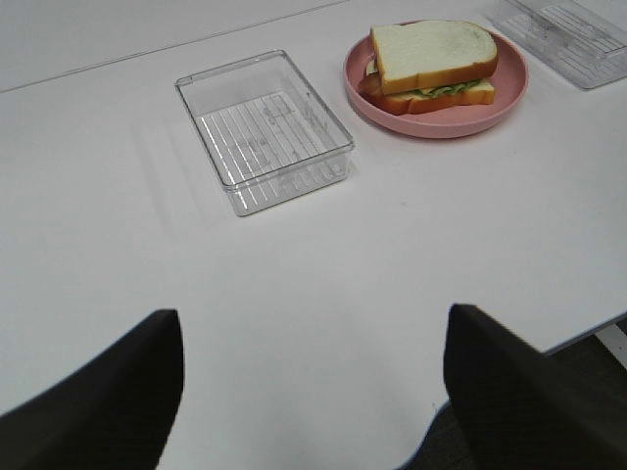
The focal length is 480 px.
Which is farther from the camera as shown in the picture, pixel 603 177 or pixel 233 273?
pixel 603 177

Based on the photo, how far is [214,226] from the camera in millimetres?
465

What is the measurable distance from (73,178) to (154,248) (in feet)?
0.469

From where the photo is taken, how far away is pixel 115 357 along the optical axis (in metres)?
0.092

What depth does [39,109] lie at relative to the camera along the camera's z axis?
59.9cm

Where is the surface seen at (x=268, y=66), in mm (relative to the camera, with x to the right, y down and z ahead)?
(-50, -174, 570)

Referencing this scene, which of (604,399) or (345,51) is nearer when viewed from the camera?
(604,399)

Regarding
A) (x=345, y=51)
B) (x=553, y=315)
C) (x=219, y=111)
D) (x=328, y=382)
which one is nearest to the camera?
(x=328, y=382)

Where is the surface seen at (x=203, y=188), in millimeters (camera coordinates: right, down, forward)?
(-112, -26, 499)

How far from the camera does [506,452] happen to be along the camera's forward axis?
9.0cm

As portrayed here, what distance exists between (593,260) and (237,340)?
0.309m

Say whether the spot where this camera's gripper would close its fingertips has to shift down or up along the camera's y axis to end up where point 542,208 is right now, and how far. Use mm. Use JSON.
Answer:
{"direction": "up", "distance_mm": 37}

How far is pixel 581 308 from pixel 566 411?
1.205 feet

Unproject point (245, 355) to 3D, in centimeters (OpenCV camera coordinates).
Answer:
(-5.2, 11.1, 37.8)

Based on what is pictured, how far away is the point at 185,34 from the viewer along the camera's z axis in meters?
0.697

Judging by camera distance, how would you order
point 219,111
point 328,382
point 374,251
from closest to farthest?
point 328,382 → point 374,251 → point 219,111

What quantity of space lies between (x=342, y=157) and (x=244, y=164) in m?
0.114

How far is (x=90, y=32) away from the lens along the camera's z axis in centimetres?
71.3

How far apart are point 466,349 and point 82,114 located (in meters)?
0.593

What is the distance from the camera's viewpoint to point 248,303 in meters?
0.409

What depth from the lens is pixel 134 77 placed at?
2.081 feet

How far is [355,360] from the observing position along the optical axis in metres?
0.371

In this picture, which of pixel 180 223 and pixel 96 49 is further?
pixel 96 49

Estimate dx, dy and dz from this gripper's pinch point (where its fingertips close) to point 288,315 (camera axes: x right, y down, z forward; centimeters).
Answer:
(-1.9, 5.3, 27.9)

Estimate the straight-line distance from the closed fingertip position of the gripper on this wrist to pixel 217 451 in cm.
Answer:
25.9

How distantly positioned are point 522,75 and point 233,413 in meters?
0.464

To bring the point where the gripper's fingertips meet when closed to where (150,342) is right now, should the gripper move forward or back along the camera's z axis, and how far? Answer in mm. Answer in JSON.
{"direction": "back", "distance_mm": 23}
